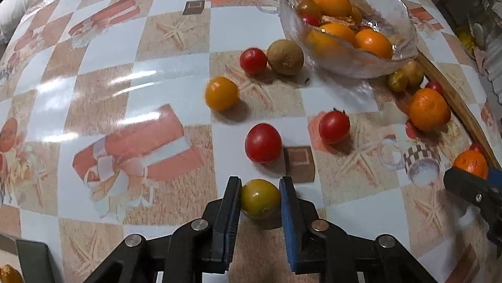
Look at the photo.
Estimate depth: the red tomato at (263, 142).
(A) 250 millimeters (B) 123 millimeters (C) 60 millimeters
(B) 123 millimeters
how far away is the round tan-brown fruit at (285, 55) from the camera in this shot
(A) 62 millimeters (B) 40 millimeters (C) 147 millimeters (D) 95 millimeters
(C) 147 millimeters
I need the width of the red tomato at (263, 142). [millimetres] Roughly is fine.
21 millimeters.
